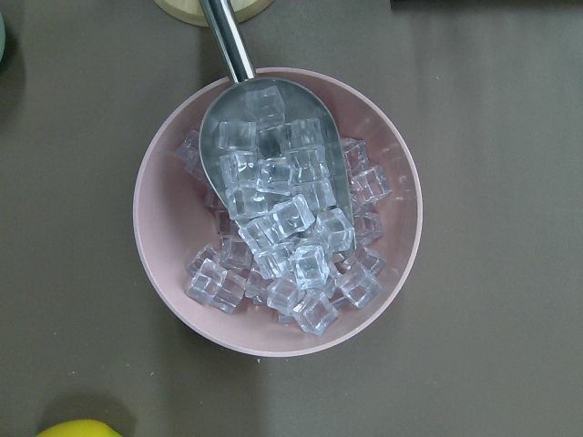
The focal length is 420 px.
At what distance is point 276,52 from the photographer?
0.39 metres

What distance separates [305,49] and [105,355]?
1.110 feet

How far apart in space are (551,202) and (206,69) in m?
0.34

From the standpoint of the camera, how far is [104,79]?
0.40 metres

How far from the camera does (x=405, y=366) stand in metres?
0.38

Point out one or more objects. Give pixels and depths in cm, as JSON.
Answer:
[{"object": "metal scoop", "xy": [228, 41], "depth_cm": 27.0}, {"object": "pink bowl", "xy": [174, 218], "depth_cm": 33.6}]

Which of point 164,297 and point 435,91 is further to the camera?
point 435,91

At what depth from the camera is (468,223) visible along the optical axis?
38.2 centimetres

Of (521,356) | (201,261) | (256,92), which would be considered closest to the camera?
(256,92)

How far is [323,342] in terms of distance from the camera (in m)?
0.29

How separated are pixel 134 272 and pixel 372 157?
23.8 cm

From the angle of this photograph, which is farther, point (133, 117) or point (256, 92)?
point (133, 117)

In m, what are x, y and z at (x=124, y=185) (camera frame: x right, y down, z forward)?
(-0.157, -0.030, 0.392)

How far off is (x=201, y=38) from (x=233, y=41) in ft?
0.47

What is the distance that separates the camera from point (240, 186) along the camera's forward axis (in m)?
0.30

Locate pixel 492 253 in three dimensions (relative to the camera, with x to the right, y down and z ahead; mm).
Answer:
(180, 33, 380)

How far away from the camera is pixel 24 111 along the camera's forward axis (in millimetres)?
397

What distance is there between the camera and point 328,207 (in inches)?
11.86
